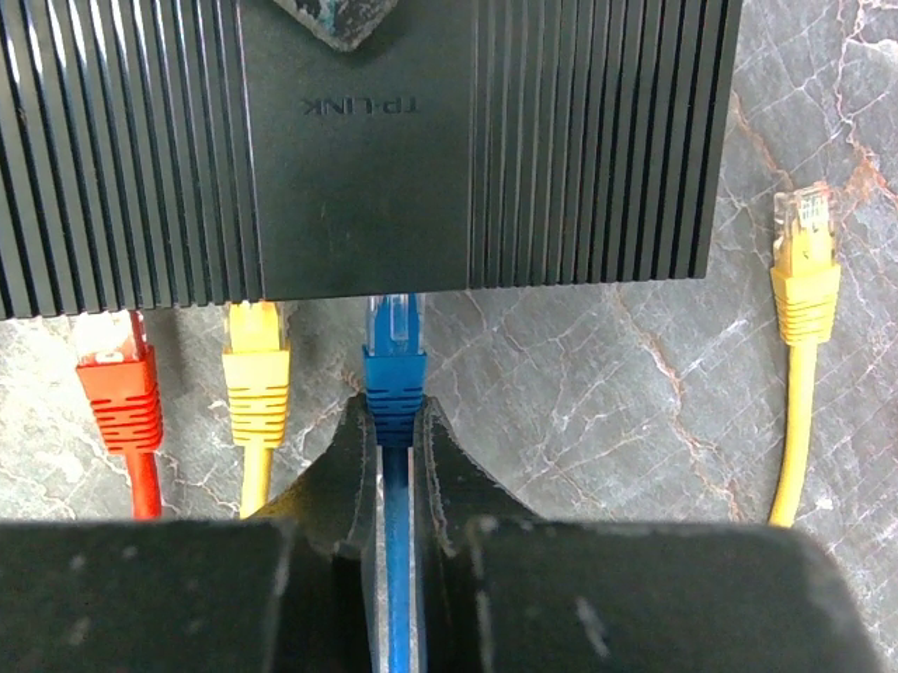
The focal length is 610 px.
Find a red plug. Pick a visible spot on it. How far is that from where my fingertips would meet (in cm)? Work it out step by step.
Where the fingertips would meet: at (400, 408), depth ~ 14.9 cm
Red plug: at (117, 365), depth ~ 12.1 cm
Ahead = object depth - fingertip depth = 12.1 - 14.9 = -2.8 cm
Right of the fingertips ~ -5.7 cm
Down from the fingertips ~ -1.2 cm
Straight-line distance = sqrt(ahead**2 + right**2 + down**2) = sqrt((-2.8)**2 + (-5.7)**2 + (-1.2)**2) = 6.5 cm
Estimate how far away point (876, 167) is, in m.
0.159
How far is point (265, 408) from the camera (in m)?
0.132
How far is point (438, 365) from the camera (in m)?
0.154
